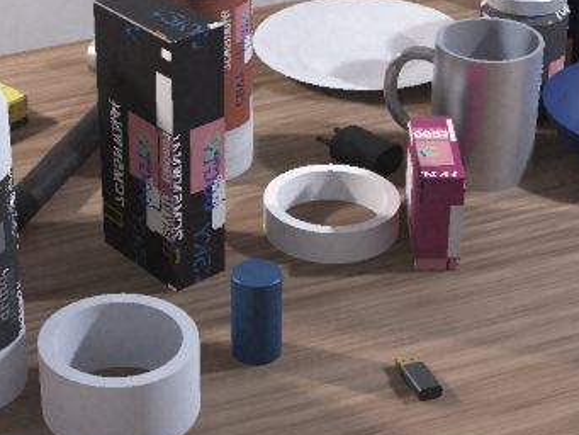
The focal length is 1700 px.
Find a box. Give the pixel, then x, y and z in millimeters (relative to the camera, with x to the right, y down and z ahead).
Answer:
(162, 135), at (-80, -52, 1069)

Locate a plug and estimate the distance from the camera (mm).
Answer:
(418,378), 1031 mm

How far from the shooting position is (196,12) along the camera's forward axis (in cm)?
106.3

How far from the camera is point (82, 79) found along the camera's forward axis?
138.7 centimetres

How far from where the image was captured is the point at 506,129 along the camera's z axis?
1216 mm

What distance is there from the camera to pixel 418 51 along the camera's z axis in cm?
123.5

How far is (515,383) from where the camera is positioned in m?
1.046

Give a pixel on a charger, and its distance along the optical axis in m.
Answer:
(364,150), 1.246 m

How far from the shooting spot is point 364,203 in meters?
1.219

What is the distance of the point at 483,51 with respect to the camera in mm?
1262

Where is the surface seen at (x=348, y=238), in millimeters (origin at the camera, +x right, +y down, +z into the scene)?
(39, 14, 1146)

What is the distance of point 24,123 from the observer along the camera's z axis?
1315 millimetres

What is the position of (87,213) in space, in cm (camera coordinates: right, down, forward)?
(-14.3, -0.3, 120.6)
